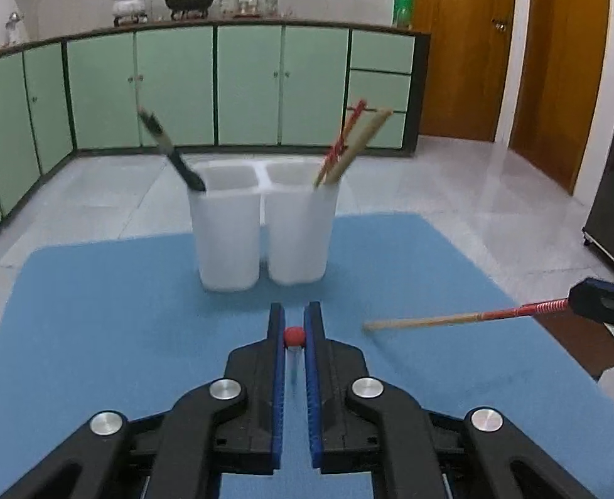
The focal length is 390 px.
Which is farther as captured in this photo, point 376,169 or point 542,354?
point 376,169

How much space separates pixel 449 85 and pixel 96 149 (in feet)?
8.114

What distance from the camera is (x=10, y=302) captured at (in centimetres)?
35.0

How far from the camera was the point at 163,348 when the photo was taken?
1.101 feet

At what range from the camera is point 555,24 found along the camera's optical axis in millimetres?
1965

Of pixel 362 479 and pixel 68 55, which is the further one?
pixel 68 55

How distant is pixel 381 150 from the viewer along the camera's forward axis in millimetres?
2215

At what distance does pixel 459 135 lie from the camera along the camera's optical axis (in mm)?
2742

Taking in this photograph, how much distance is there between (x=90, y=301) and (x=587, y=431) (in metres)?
0.523

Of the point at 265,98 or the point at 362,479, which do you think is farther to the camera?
the point at 265,98

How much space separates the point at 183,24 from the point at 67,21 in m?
1.137

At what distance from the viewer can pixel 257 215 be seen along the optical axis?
14.47 inches

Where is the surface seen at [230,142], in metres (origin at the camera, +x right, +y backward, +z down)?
(-0.442, -2.125, -0.614)

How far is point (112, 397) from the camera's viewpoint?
281 millimetres

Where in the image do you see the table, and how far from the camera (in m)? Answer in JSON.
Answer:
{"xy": [103, 353], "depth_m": 0.318}

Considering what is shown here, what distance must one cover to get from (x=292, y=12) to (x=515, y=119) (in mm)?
1827

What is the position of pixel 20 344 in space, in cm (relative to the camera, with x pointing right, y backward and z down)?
(-28.9, -30.4, 10.5)

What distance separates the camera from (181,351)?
33.6cm

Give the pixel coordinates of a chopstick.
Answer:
(293, 337)
